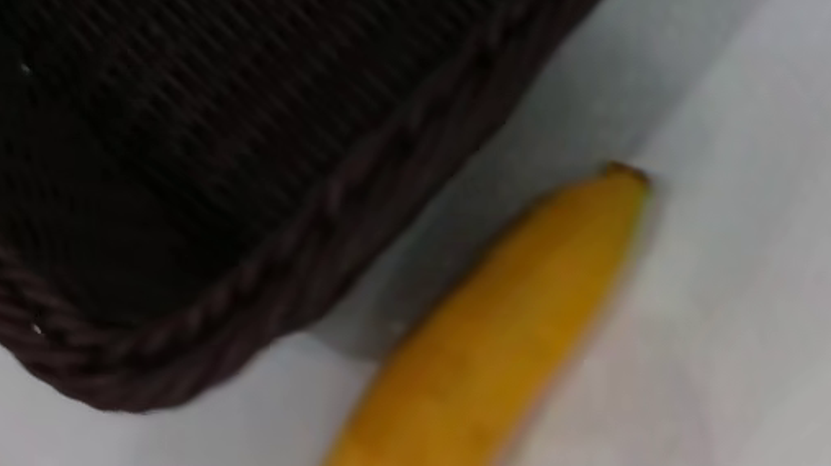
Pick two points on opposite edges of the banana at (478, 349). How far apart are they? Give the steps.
Actual span ~ 3.5 cm
Endpoints: (430, 316), (542, 393)
Span in the image = sqrt((542 - 430)**2 + (393 - 316)**2) = 136 px
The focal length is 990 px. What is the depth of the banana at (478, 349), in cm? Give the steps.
Depth = focal length * actual span / span in the image = 990 * 3.5 / 136 = 25.5 cm
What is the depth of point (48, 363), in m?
0.204
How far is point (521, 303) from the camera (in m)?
0.262
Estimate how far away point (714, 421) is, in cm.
27.7
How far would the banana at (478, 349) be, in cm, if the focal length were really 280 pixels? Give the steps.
Depth = focal length * actual span / span in the image = 280 * 3.5 / 136 = 7.2 cm
